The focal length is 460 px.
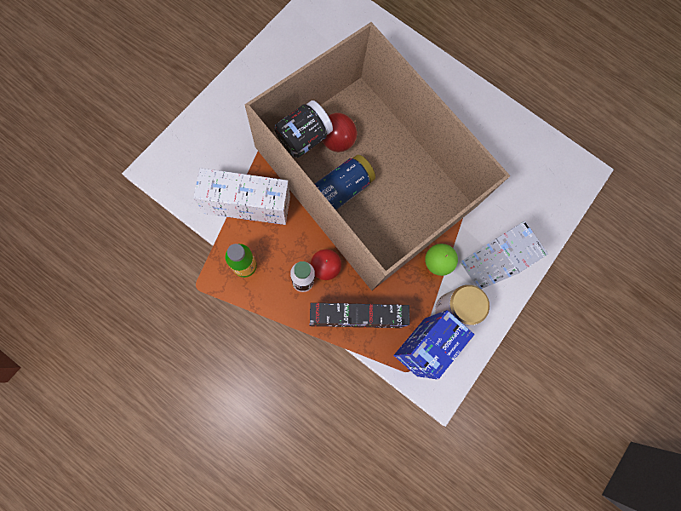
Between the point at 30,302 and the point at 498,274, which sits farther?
the point at 30,302

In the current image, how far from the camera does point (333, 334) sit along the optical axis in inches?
36.00

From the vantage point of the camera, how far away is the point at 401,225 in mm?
973

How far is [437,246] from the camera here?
91.8cm

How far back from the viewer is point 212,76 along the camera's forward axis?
1.977 meters

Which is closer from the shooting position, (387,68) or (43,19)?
(387,68)

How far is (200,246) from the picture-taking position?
1807 millimetres

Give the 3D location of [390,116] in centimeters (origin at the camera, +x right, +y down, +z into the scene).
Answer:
(11.2, -31.3, 102.9)

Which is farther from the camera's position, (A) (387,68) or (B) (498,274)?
(A) (387,68)

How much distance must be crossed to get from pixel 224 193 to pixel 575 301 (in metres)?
1.570

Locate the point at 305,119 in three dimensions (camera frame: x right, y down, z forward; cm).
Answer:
(-6.7, -25.6, 86.2)

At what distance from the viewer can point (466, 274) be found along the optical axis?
96.3cm

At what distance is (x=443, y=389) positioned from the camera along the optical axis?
2.974 feet

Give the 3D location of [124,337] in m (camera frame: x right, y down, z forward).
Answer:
(-0.807, 0.307, 1.710)

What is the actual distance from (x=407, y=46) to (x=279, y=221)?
1.730 feet

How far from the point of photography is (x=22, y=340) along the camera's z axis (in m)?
1.683

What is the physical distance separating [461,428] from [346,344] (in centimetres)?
103.6

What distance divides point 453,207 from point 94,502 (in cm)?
156.9

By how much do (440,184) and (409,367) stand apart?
0.399 meters

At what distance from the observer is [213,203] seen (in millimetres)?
879

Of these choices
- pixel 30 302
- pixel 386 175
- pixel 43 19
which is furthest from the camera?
pixel 43 19

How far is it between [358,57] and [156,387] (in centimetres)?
135.4

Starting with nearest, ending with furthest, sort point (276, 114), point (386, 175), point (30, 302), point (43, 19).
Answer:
point (276, 114) → point (386, 175) → point (30, 302) → point (43, 19)
